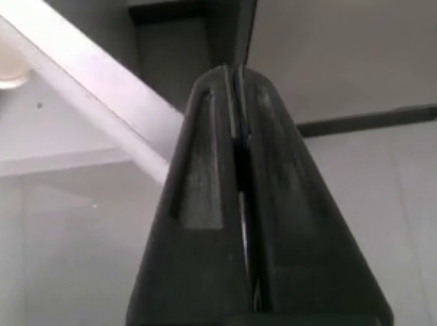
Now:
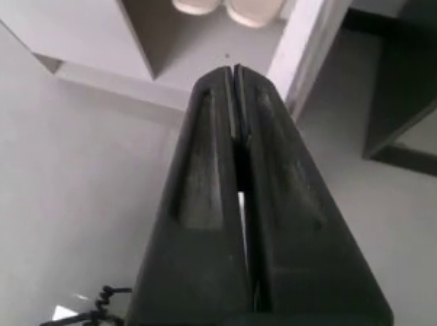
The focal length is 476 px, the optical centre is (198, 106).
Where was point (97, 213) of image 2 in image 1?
out of view
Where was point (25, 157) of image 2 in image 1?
out of view
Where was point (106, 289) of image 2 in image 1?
out of view
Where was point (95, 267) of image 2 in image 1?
out of view
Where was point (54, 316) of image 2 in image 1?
out of view
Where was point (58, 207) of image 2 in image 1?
out of view
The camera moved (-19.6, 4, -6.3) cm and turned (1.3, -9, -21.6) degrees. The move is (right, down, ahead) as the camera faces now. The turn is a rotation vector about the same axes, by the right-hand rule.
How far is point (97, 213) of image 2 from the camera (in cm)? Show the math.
In image 1: out of view, so can't triangulate
Depth ~ 109.0 cm
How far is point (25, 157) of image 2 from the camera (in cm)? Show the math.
In image 1: out of view, so can't triangulate
Depth ~ 113.7 cm
